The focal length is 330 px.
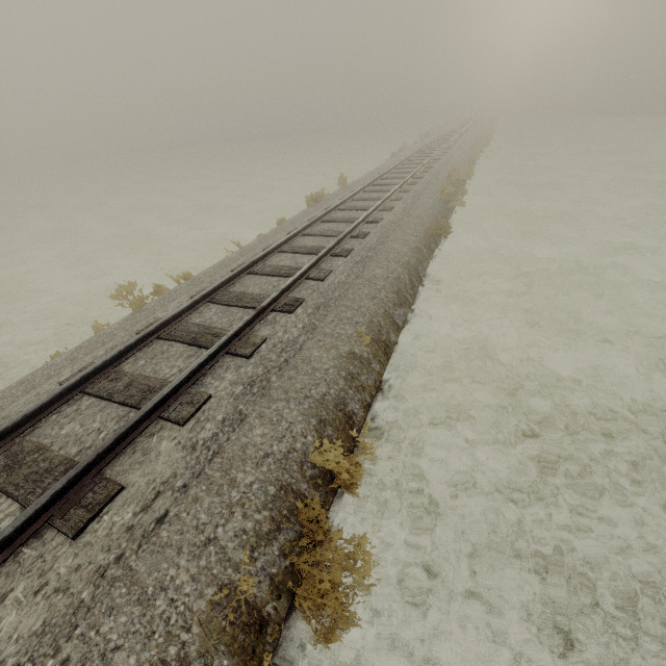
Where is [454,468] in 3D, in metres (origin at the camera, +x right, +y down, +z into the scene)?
(1.67, 1.87, 4.60)

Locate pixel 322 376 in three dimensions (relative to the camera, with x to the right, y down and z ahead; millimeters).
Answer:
(-162, 641, 4945)

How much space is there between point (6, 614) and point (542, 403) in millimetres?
6780

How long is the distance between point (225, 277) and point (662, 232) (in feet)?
46.0

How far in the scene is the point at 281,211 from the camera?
18.2m

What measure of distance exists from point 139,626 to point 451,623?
277 cm

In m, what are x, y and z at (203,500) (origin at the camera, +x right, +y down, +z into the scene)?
(-1.36, 1.75, 3.50)

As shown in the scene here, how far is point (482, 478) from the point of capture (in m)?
4.45

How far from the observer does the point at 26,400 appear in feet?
16.0

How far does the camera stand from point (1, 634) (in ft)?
8.43

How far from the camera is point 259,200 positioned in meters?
21.2

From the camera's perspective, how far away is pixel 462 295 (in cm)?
887

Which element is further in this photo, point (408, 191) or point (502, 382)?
point (408, 191)

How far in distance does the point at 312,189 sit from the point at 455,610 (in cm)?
2293

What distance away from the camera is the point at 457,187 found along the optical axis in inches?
620

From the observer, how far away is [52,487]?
11.0 feet

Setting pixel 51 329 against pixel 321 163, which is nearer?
pixel 51 329

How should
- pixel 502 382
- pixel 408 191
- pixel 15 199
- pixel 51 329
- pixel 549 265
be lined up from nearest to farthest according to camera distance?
pixel 502 382 → pixel 51 329 → pixel 549 265 → pixel 408 191 → pixel 15 199

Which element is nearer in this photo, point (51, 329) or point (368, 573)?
point (368, 573)

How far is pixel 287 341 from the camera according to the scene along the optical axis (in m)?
5.59

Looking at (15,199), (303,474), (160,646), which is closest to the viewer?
(160,646)

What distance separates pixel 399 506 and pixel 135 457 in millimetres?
3224
